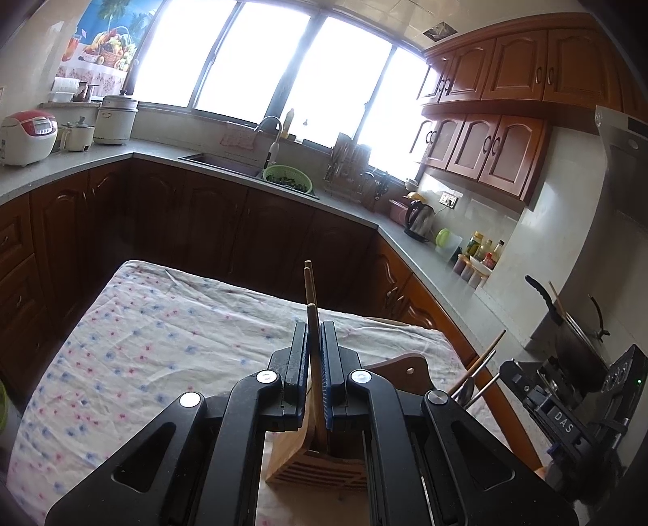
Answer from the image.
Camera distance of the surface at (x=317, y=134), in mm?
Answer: 1750 mm.
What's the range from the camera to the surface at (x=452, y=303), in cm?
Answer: 71.6 cm.
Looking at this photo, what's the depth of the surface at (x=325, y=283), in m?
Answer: 1.472 m.
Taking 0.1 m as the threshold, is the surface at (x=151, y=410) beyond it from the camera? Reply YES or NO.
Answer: YES.
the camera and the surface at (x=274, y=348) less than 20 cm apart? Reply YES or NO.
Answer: NO.
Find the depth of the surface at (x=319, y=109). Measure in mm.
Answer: 1666 mm.
